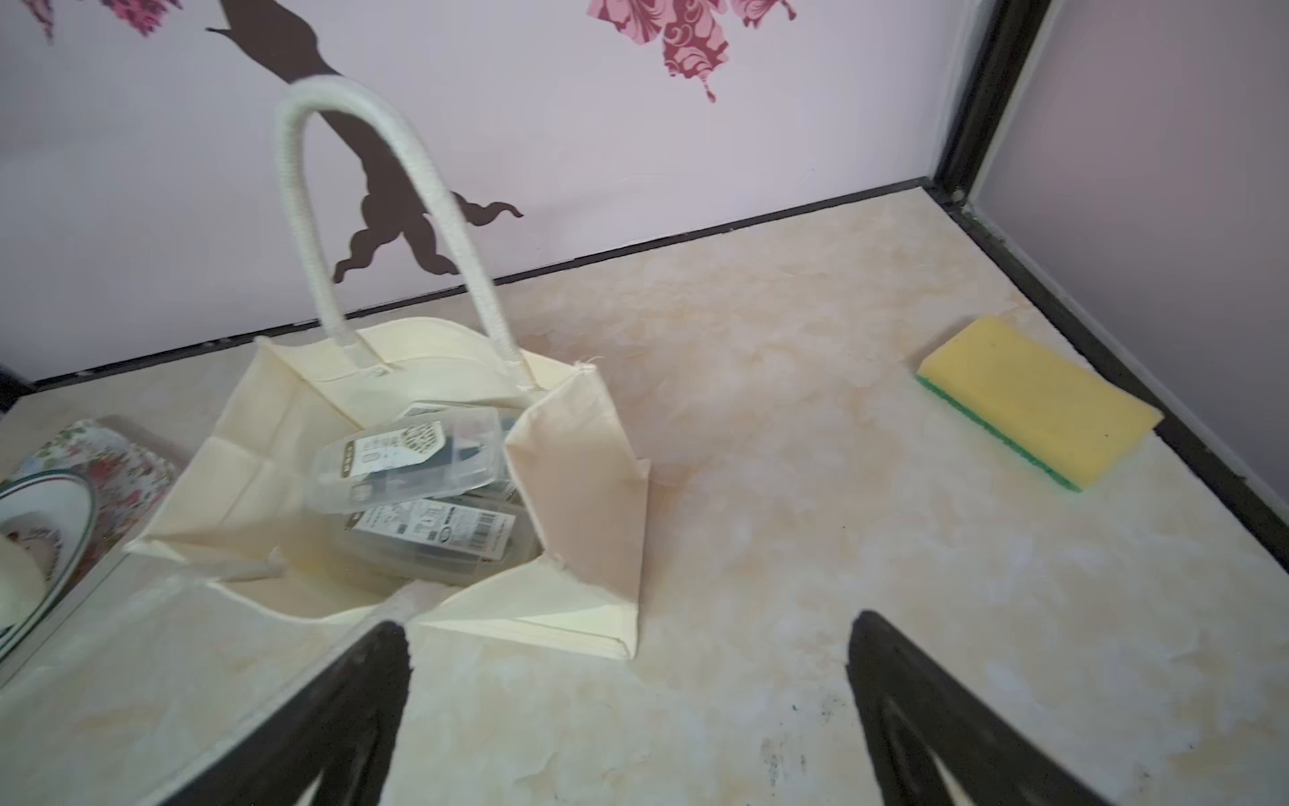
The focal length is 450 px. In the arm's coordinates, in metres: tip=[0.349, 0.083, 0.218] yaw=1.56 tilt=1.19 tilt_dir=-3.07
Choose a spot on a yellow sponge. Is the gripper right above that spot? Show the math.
Yellow sponge: pixel (1039, 405)
Where the gripper would land: (704, 748)
Error right in the picture ≈ 0.245 m
Error up in the picture ≈ 0.172 m
Picture right, in the arm's axes = (cos(yaw), sin(yaw)) = (cos(1.56), sin(1.56)) = (0.011, 1.000)
Picture up, in the arm's axes = (-sin(yaw), cos(yaw)) = (-1.000, 0.011)
Move = error right × picture right + error up × picture up = 0.245 × (0.011, 1.000) + 0.172 × (-1.000, 0.011) = (-0.169, 0.247) m
New position = tip + move = (0.349, 0.083) + (-0.169, 0.247) = (0.180, 0.330) m
Distance to move = √((-0.169)² + 0.247²) = 0.299 m
Lined up (within 0.02 m)? 0.299 ≥ 0.02, so no
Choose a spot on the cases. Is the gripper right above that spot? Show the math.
Cases: pixel (411, 454)
Where the gripper would land: (704, 748)
Error right in the picture ≈ -0.153 m
Error up in the picture ≈ 0.125 m
Picture right, in the arm's axes = (cos(yaw), sin(yaw)) = (cos(1.56), sin(1.56)) = (0.011, 1.000)
Picture up, in the arm's axes = (-sin(yaw), cos(yaw)) = (-1.000, 0.011)
Move = error right × picture right + error up × picture up = -0.153 × (0.011, 1.000) + 0.125 × (-1.000, 0.011) = (-0.127, -0.152) m
New position = tip + move = (0.349, 0.083) + (-0.127, -0.152) = (0.222, -0.069) m
Distance to move = √((-0.127)² + (-0.152)²) = 0.198 m
Lined up (within 0.02 m)? 0.198 ≥ 0.02, so no
